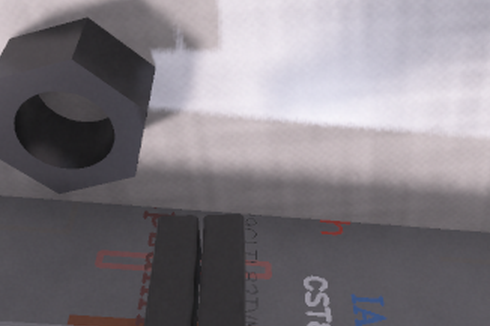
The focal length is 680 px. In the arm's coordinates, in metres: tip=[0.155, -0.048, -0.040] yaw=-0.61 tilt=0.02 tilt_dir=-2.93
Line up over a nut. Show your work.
Nut: at (56, 135)
Where the gripper would land: (210, 132)
Offset right in the picture ≈ -0.035 m
Offset up in the picture ≈ 0.006 m
Picture right, in the arm's axes = (cos(yaw), sin(yaw)) = (cos(-0.61), sin(-0.61)) = (0.820, -0.573)
Picture up, in the arm's axes = (-sin(yaw), cos(yaw)) = (0.573, 0.820)
Move = offset right × picture right + offset up × picture up = -0.035 × (0.820, -0.573) + 0.006 × (0.573, 0.820) = (-0.025, 0.025) m
Target = tip + move = (0.155, -0.048) + (-0.025, 0.025) = (0.130, -0.023) m
Length of the move = √((-0.025)² + 0.025²) = 0.035 m
Lined up to begin with (within 0.02 m)? 0.035 ≥ 0.02, so no
